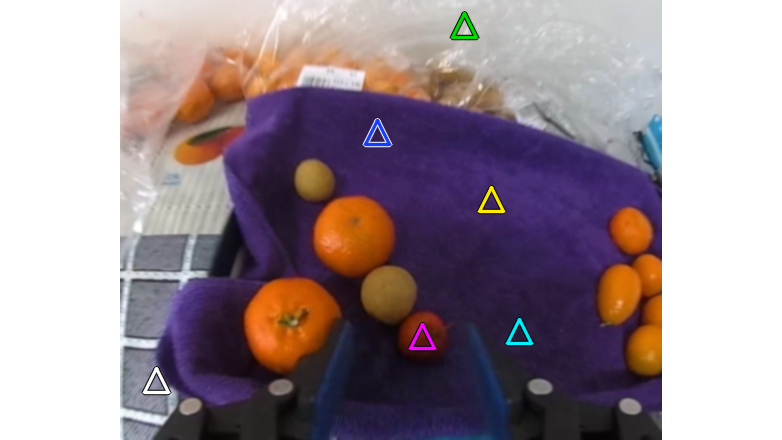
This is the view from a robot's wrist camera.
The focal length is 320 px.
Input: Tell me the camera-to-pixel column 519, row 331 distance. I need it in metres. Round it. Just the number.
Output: 0.15
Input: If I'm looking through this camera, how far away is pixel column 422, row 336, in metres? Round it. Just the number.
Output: 0.13
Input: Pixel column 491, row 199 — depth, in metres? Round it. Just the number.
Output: 0.22
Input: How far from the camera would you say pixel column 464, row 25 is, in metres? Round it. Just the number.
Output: 0.26
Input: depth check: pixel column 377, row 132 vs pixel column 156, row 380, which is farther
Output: pixel column 377, row 132
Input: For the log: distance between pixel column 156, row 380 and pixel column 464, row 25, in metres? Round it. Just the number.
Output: 0.36
